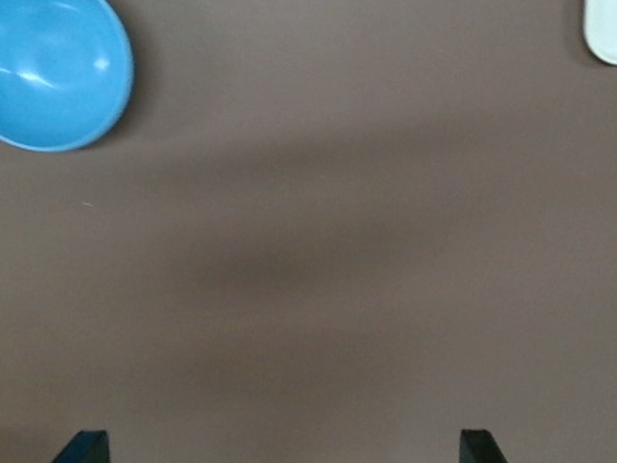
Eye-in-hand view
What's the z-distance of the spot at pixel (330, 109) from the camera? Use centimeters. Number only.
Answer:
49.9
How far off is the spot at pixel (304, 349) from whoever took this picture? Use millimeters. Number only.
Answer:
573
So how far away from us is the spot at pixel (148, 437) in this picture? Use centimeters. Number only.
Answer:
59.9
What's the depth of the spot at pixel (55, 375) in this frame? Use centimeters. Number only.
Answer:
57.2
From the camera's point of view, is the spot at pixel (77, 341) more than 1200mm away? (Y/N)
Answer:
N
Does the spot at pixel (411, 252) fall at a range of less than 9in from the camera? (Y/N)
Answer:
N
